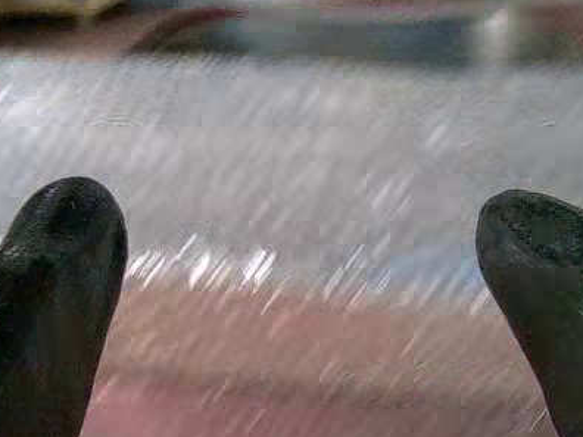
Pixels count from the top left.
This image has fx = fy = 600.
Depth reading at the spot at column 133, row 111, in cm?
About 31 centimeters.
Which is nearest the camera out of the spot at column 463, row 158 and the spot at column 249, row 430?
the spot at column 463, row 158
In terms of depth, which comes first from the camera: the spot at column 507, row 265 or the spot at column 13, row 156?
The nearer one is the spot at column 507, row 265.
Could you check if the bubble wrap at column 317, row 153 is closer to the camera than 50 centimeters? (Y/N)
Y
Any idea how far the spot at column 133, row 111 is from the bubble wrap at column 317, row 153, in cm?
About 10 centimeters.
